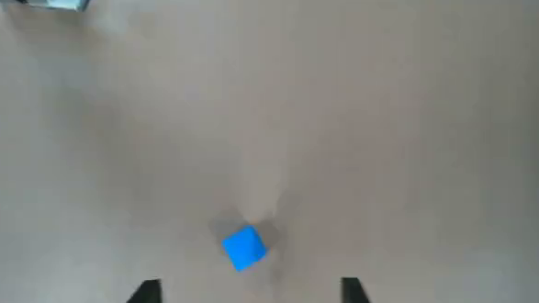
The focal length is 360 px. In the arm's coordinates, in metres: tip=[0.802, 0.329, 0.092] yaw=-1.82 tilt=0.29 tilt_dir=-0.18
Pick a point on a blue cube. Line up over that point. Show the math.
Blue cube: pixel (244, 246)
Going straight down, the gripper lands at: (264, 264)
Gap right in the picture ≈ -0.011 m
Gap up in the picture ≈ 0.013 m
Picture right, in the arm's axes = (cos(yaw), sin(yaw)) = (cos(-1.82), sin(-1.82)) = (-0.247, -0.969)
Picture up, in the arm's axes = (-sin(yaw), cos(yaw)) = (0.969, -0.247)
Move = gap right * picture right + gap up * picture up = -0.011 * (-0.247, -0.969) + 0.013 * (0.969, -0.247) = (0.015, 0.007) m
Target = tip + move = (0.802, 0.329) + (0.015, 0.007) = (0.817, 0.336) m
Distance to move = sqrt(0.015^2 + 0.007^2) = 0.017 m
Lined up before the move (within 0.02 m)? 0.017 < 0.02, so yes
